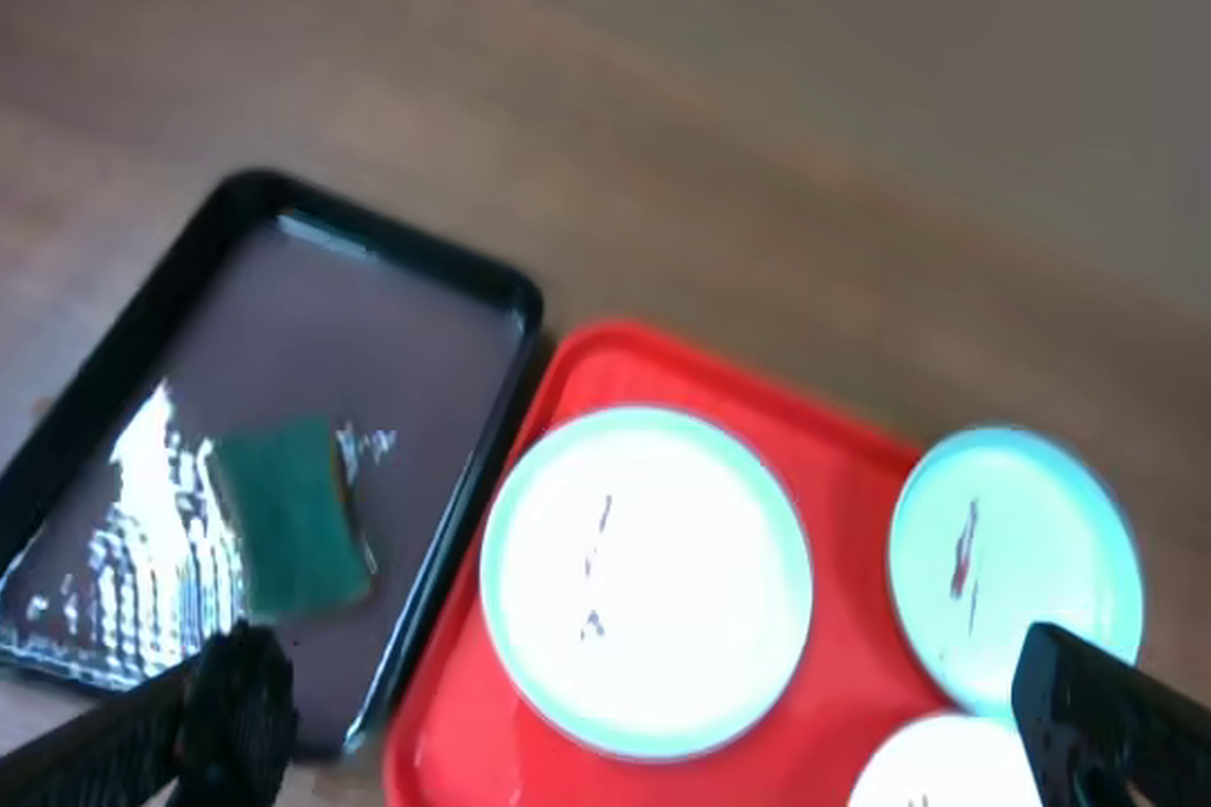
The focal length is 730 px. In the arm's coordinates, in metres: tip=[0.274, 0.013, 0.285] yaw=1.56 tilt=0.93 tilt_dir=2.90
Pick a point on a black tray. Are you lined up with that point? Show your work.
Black tray: at (70, 449)
Going straight down, the gripper lands at: (473, 720)
Gap right in the image ≈ -0.200 m
Gap up in the image ≈ 0.114 m
Image right, in the arm's axes = (cos(yaw), sin(yaw)) = (cos(1.56), sin(1.56)) = (0.011, 1.000)
Image up, in the arm's axes = (-sin(yaw), cos(yaw)) = (-1.000, 0.011)
Move = gap right × image right + gap up × image up = -0.200 × (0.011, 1.000) + 0.114 × (-1.000, 0.011) = (-0.116, -0.199) m
Goal = tip + move = (0.274, 0.013) + (-0.116, -0.199) = (0.158, -0.186) m
Length of the move = √((-0.116)² + (-0.199)²) = 0.230 m
Lined up (within 0.02 m)? 0.230 ≥ 0.02, so no
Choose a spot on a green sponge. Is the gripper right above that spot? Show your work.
Green sponge: at (294, 521)
Going straight down, the gripper lands at: (473, 720)
Gap right in the image ≈ -0.094 m
Gap up in the image ≈ 0.085 m
Image right, in the arm's axes = (cos(yaw), sin(yaw)) = (cos(1.56), sin(1.56)) = (0.011, 1.000)
Image up, in the arm's axes = (-sin(yaw), cos(yaw)) = (-1.000, 0.011)
Move = gap right × image right + gap up × image up = -0.094 × (0.011, 1.000) + 0.085 × (-1.000, 0.011) = (-0.086, -0.093) m
Goal = tip + move = (0.274, 0.013) + (-0.086, -0.093) = (0.188, -0.080) m
Length of the move = √((-0.086)² + (-0.093)²) = 0.127 m
Lined up (within 0.02 m)? 0.127 ≥ 0.02, so no
